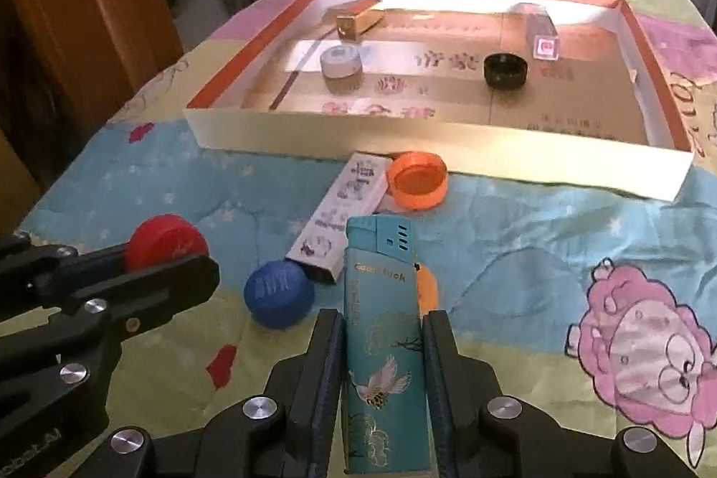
If the camera's view of one object were obstructed by the other after lining them up, which would be getting obstructed, the orange plastic lid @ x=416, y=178 or the blue lighter? -> the orange plastic lid
Moving straight at a fixed speed, which of the orange plastic lid or the blue lighter would take the camera fewer seconds to touch? -> the blue lighter
If the photo were flipped upside down, which of the blue disc or the blue lighter would end up nearer the top edge? -> the blue lighter
Horizontally speaking, is the orange plastic lid between the blue disc and the left edge of the image? -> no
Is a rightward move in the image the correct choice for getting from the blue disc to the orange plastic lid? -> yes
